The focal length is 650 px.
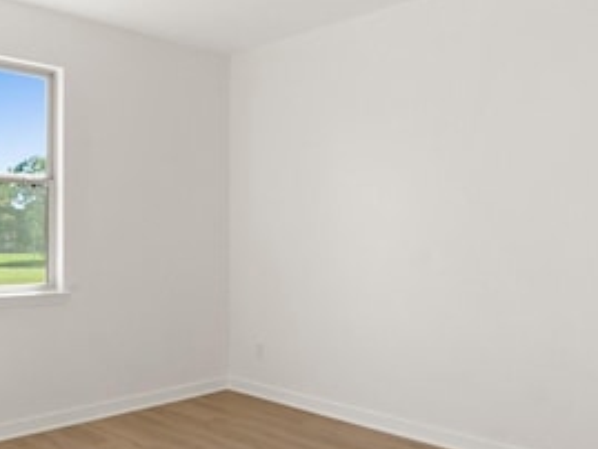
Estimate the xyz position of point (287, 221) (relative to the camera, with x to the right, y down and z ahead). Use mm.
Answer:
(-106, -26, 4827)

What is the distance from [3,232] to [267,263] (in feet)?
6.38

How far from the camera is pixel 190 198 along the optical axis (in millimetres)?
4905

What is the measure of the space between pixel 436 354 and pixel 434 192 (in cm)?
97

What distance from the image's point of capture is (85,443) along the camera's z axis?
12.2ft

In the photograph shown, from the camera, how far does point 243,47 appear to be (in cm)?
503

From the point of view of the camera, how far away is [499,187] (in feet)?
12.5

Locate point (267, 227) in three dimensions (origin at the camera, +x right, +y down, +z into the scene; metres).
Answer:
(-0.26, 0.02, 4.96)

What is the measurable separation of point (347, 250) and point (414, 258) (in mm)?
501

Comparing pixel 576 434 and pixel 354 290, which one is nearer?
pixel 576 434

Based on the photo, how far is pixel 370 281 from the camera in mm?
4362

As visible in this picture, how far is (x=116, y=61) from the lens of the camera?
14.4ft

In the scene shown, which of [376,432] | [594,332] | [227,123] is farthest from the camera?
[227,123]

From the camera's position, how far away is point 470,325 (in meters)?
3.91

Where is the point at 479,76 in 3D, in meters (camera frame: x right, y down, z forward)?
(1.00, -0.85, 3.89)

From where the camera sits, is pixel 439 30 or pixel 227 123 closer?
pixel 439 30

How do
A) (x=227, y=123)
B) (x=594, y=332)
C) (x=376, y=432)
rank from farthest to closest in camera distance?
(x=227, y=123), (x=376, y=432), (x=594, y=332)

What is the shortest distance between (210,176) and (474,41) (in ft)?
7.12

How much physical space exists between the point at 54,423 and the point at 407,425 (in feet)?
7.25

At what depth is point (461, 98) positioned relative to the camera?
3.96m

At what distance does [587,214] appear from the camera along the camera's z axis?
3.51 m

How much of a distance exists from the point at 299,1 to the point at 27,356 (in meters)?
2.77

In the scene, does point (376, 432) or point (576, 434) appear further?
point (376, 432)
